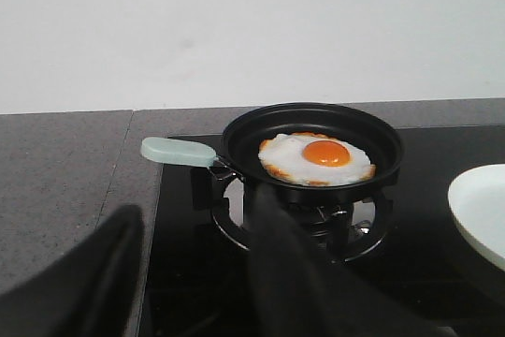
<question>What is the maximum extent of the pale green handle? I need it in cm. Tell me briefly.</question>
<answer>It's about 6.3cm long.</answer>
